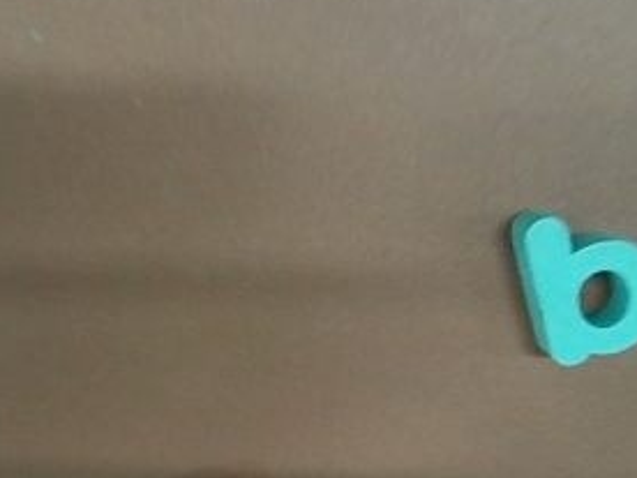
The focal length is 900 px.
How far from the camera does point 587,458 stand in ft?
0.653

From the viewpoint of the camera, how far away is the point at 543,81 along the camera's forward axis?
17.8cm

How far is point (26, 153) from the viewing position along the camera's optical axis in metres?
0.166

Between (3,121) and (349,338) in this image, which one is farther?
(349,338)

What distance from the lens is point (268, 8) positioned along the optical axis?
0.548ft

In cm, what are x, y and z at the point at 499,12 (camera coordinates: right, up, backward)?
(3.3, 4.2, -17.4)

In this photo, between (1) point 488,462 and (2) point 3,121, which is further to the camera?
(1) point 488,462

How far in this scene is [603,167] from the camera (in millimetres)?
184

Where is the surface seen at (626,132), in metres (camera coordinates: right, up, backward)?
(0.059, 0.021, -0.183)

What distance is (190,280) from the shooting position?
0.177 metres

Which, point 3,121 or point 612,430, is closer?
point 3,121

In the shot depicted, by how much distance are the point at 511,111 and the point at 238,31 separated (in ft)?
0.179

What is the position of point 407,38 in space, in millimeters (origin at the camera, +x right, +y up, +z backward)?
(16, 38, -172)

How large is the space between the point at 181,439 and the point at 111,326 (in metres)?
0.029

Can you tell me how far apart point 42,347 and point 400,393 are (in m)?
0.074

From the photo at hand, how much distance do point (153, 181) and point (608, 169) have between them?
0.293ft

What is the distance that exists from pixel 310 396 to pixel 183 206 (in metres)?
0.048

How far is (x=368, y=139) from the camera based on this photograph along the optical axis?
17.6 cm

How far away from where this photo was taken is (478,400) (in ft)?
0.630

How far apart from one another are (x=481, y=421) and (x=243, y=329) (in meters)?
0.055

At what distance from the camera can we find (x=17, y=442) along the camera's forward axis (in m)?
0.179
